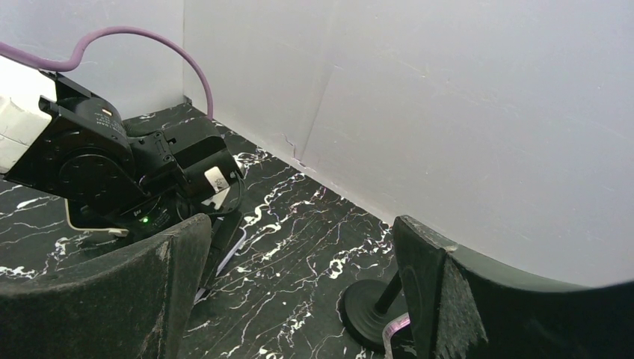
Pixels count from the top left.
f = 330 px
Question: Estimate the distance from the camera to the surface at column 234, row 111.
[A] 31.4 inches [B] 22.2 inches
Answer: A

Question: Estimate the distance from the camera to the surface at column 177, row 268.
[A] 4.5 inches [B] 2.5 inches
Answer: A

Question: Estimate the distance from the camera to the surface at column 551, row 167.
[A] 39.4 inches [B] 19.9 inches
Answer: B

